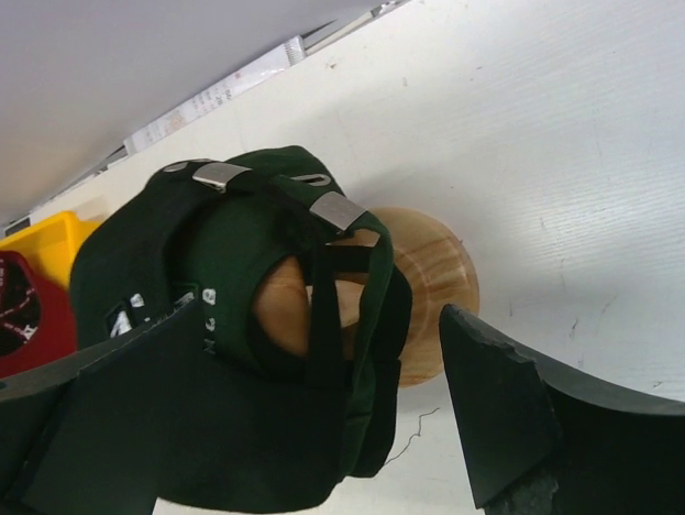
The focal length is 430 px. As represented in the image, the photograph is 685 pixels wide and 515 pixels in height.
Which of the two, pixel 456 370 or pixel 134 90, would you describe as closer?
pixel 456 370

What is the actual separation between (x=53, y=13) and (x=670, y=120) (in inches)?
19.13

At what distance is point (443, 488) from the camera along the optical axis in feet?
1.19

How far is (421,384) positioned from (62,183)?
0.68 m

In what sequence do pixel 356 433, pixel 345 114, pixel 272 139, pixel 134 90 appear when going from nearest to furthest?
pixel 356 433, pixel 345 114, pixel 272 139, pixel 134 90

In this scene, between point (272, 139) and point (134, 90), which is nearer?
point (272, 139)

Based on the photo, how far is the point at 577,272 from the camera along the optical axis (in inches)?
12.14

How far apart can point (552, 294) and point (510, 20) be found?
211 mm

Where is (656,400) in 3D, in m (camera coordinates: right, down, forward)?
(0.053, 0.024, 0.071)

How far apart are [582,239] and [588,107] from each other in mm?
93

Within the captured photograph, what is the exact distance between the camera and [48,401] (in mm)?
69

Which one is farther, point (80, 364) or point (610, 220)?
point (610, 220)

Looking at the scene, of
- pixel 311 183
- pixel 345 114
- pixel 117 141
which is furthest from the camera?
pixel 117 141

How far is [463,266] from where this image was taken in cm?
33.9

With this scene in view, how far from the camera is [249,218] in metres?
0.18

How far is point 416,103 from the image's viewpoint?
37.3 cm

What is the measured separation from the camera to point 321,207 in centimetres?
19.5

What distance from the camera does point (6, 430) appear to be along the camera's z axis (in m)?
0.06

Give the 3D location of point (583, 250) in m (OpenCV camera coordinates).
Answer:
(0.172, -0.005, 0.307)

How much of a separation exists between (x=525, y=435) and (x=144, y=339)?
3.46 inches

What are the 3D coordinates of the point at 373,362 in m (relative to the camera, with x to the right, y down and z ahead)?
(0.014, 0.047, 0.193)

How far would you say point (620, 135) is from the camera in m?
0.29

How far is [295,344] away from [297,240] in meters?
0.04
